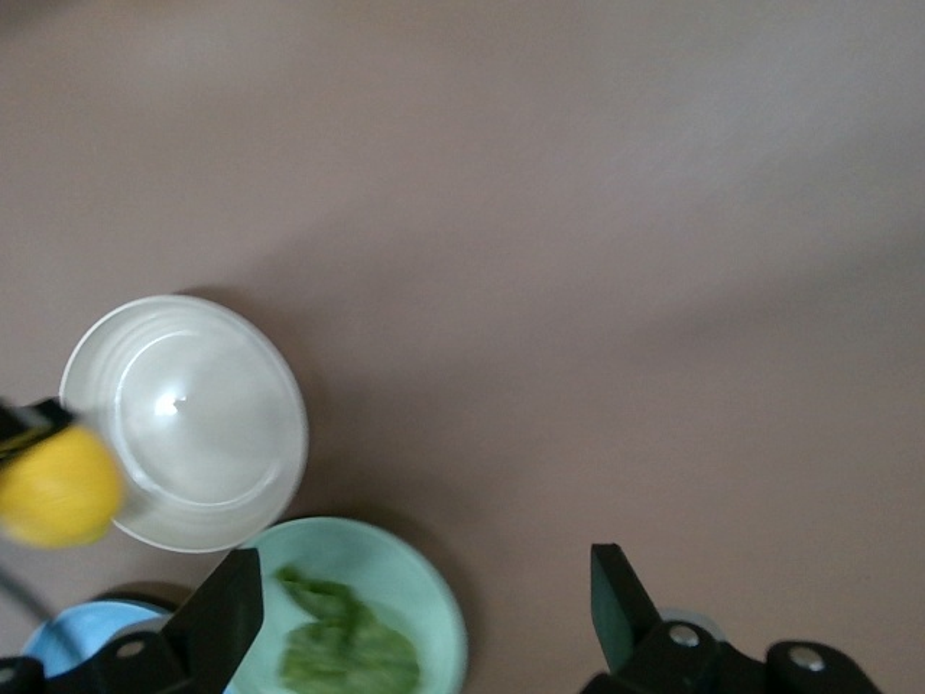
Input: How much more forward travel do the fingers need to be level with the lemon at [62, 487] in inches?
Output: 6.5
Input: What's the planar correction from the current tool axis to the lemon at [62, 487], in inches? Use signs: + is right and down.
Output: -9.0, 1.7
